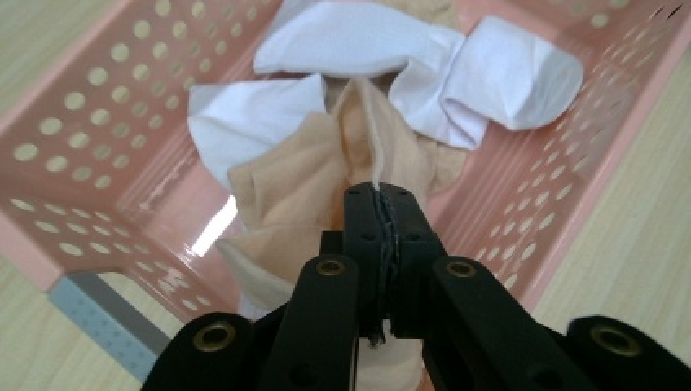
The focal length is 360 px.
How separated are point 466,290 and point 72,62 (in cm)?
17.9

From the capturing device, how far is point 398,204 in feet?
0.351

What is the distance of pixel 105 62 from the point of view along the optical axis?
0.530ft

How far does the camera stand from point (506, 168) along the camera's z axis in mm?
218

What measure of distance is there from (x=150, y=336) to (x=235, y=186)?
0.072m

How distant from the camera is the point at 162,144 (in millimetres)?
219

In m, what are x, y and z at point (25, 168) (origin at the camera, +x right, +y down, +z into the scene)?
(-0.144, -0.012, 0.158)

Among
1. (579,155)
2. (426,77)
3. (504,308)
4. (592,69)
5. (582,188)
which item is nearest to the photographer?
(504,308)

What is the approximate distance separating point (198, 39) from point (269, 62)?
4.1 cm

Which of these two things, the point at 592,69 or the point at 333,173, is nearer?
the point at 333,173

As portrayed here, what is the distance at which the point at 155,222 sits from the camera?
0.706 ft

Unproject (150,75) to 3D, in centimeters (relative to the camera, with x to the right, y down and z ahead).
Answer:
(-10.3, -6.4, 18.6)

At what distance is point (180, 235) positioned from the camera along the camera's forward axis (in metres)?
0.214

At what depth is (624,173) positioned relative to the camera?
0.221m

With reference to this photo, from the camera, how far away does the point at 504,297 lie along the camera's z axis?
6.5cm

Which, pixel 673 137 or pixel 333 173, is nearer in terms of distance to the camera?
pixel 333 173

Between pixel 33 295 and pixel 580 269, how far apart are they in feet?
1.074

